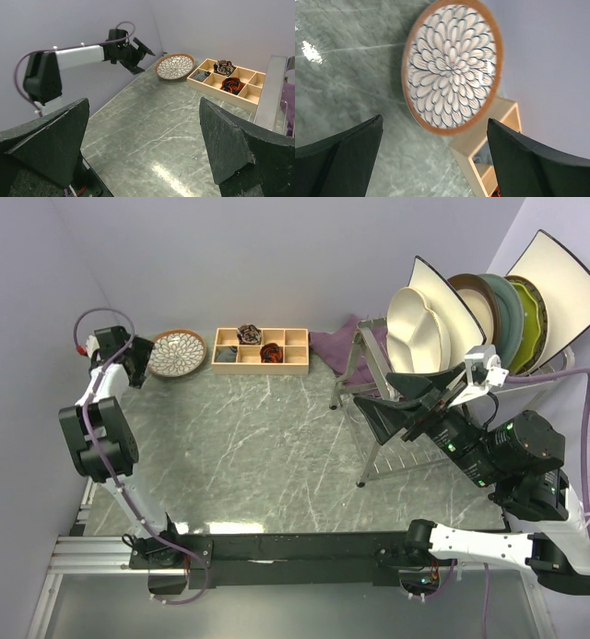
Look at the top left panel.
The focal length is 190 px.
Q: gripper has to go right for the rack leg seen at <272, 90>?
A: yep
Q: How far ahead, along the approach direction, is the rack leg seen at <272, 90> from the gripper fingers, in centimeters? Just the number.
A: 5.4
